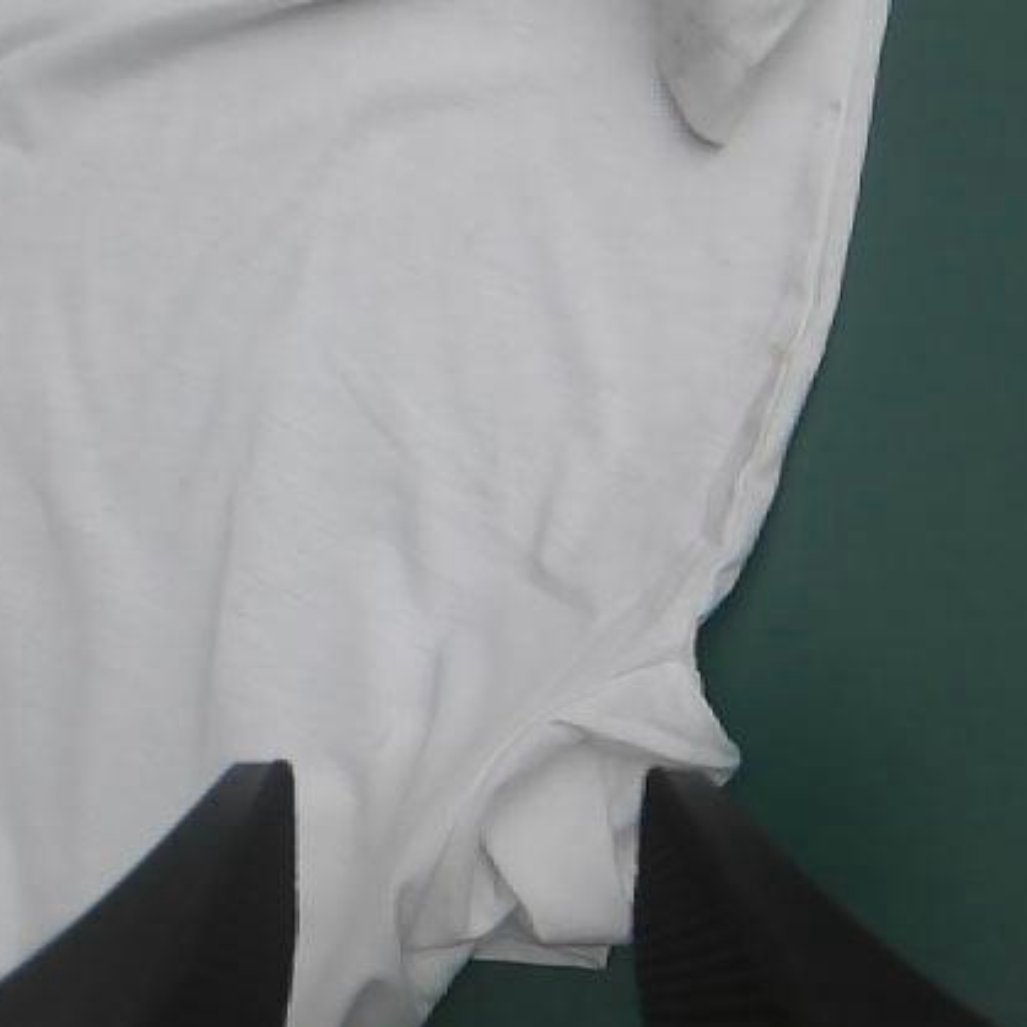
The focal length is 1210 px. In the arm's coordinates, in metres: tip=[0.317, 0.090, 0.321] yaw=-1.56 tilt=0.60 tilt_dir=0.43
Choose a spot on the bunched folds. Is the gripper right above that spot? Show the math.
Bunched folds: at (590, 848)
Spot straight below the gripper: (670, 797)
Gap right in the picture ≈ -0.022 m
Gap up in the picture ≈ -0.015 m
Picture right, in the arm's axes = (cos(yaw), sin(yaw)) = (cos(-1.56), sin(-1.56)) = (0.011, -1.000)
Picture up, in the arm's axes = (-sin(yaw), cos(yaw)) = (1.000, 0.011)
Move = gap right × picture right + gap up × picture up = -0.022 × (0.011, -1.000) + (-0.015) × (1.000, 0.011) = (-0.015, 0.022) m
Target = tip + move = (0.317, 0.090) + (-0.015, 0.022) = (0.302, 0.112) m
Length of the move = √((-0.015)² + 0.022²) = 0.027 m
Lined up (within 0.02 m)? 0.027 ≥ 0.02, so no
